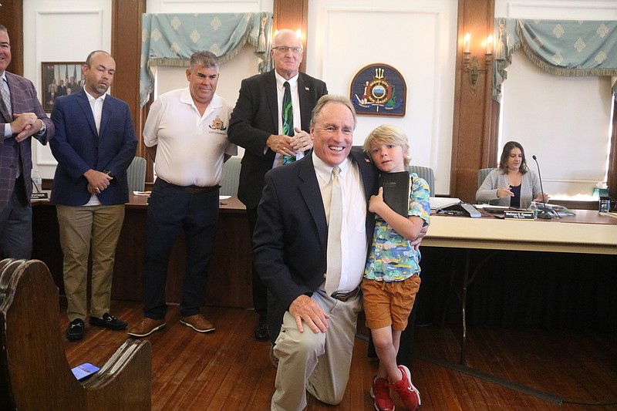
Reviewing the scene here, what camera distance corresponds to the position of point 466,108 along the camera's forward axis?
5.08 metres

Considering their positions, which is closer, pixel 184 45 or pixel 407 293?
pixel 407 293

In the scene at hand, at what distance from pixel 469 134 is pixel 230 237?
2992mm

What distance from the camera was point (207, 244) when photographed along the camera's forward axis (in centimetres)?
290

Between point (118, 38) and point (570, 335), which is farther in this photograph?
point (118, 38)

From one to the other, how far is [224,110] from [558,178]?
3.87 metres

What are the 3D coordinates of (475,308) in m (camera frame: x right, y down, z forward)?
(1.02, 0.63, 3.07)

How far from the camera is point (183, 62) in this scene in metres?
5.22

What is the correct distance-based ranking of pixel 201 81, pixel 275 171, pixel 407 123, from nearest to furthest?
pixel 275 171 < pixel 201 81 < pixel 407 123

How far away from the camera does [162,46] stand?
522 centimetres

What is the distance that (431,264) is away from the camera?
3.00 metres

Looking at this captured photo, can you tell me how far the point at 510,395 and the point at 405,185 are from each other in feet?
3.57

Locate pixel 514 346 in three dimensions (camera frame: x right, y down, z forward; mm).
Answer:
(1151, 790, 2803)

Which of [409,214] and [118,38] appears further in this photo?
[118,38]

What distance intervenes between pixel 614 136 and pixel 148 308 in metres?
4.79

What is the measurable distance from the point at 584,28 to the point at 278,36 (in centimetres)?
378

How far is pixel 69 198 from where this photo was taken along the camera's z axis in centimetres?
270

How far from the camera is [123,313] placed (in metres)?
3.15

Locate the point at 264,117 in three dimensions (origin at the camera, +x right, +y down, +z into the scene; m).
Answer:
(-0.23, -0.47, 2.66)

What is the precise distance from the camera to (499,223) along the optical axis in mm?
2742

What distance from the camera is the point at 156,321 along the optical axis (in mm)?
2844

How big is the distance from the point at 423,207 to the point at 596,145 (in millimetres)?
4050

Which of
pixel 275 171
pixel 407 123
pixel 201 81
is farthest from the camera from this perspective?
pixel 407 123
